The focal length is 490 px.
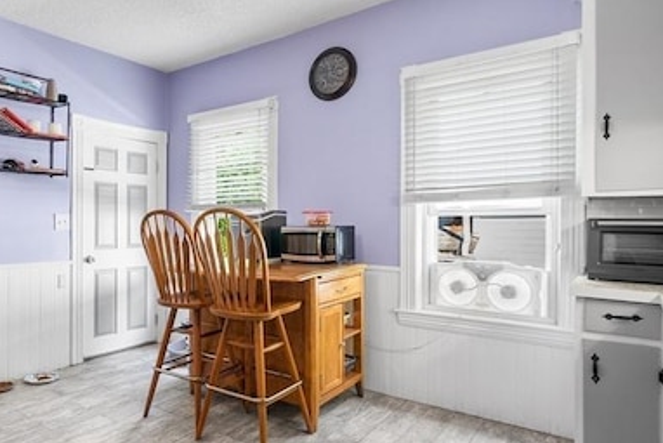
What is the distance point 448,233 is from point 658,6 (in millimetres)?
1504

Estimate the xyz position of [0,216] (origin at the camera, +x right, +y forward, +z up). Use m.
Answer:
(-2.37, 3.17, 0.04)

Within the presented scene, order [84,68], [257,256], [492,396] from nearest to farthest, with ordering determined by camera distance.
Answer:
[257,256]
[492,396]
[84,68]

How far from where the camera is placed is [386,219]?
3.39 metres

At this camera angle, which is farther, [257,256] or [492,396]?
[492,396]

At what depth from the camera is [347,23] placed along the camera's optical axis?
11.7 feet

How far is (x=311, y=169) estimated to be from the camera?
369cm

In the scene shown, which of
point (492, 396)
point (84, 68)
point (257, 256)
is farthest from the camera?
point (84, 68)

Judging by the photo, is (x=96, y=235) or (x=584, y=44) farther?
(x=96, y=235)

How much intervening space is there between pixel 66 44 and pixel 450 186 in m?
3.11

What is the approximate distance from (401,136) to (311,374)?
162cm

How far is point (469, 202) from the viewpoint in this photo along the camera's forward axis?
315 centimetres

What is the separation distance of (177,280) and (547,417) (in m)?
2.15

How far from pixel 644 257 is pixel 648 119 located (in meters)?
0.59

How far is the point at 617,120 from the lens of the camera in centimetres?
241

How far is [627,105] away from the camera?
2396 mm

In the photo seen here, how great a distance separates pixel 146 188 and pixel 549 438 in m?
3.56

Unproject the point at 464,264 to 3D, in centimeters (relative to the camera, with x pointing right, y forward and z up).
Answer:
(79, 322, -27)

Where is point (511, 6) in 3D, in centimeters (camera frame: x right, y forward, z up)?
(99, 306, 123)

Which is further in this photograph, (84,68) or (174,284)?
(84,68)

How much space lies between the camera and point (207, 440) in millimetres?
2511

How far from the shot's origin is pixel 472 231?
3235 mm

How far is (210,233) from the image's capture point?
7.91 ft
